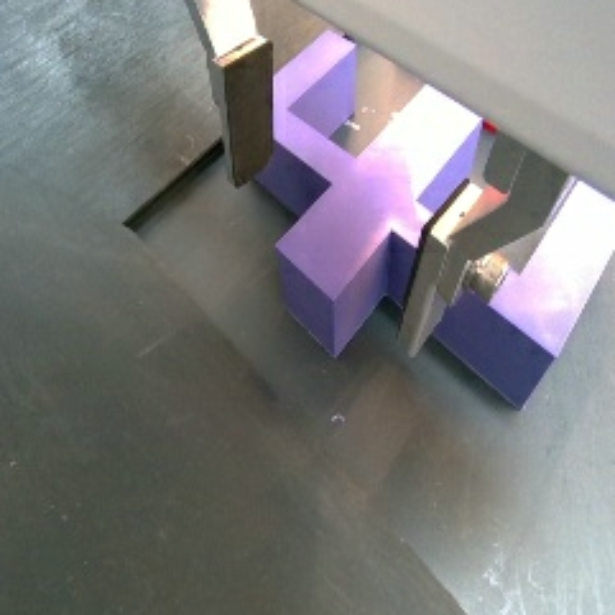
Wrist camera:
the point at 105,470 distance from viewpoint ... 8.4 cm.
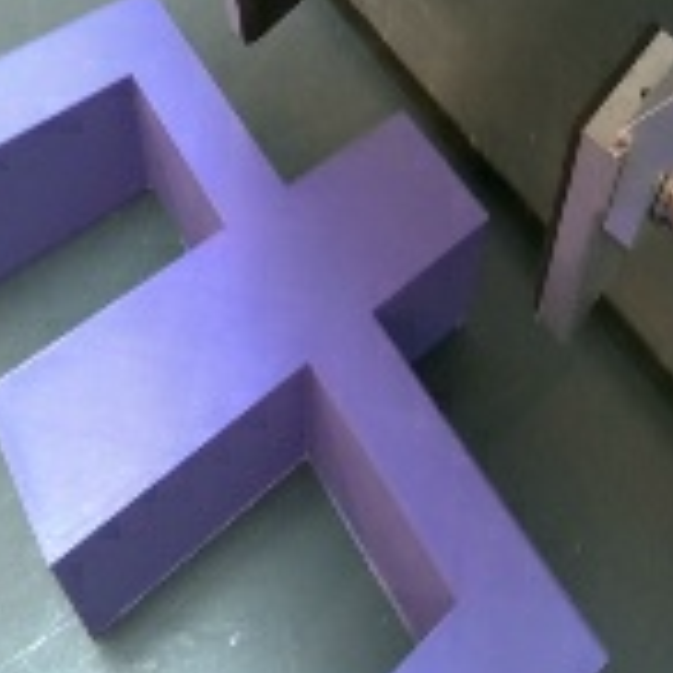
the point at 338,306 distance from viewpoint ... 14.4 cm.
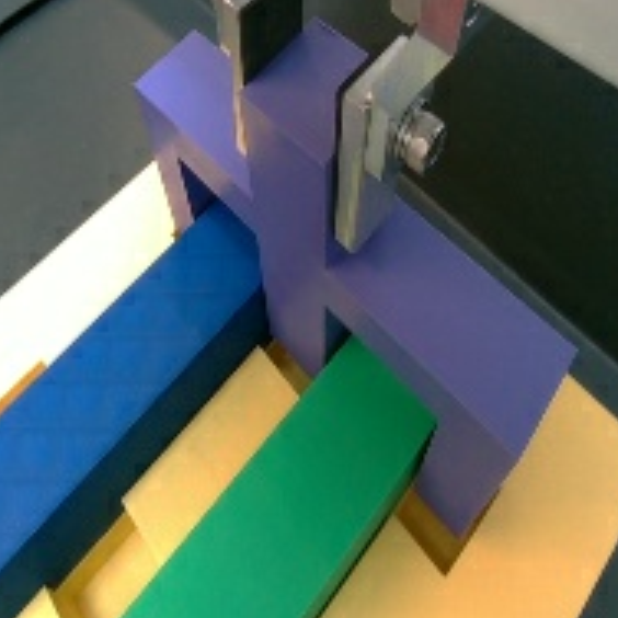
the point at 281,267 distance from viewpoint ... 17.4 cm.
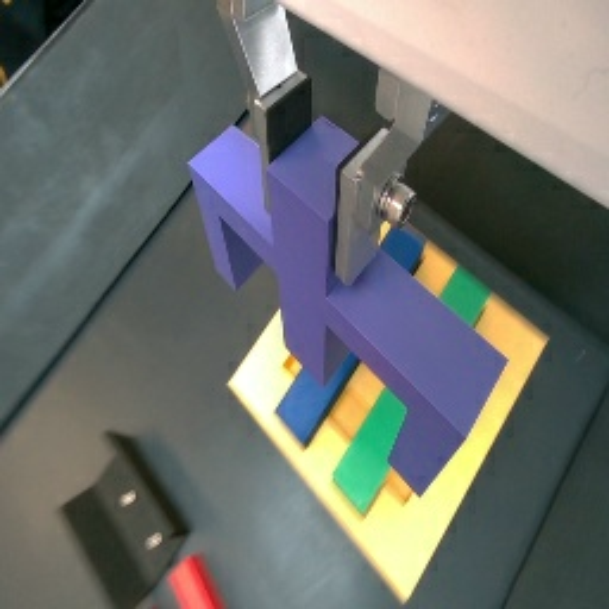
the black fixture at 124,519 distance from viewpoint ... 42.5 cm.
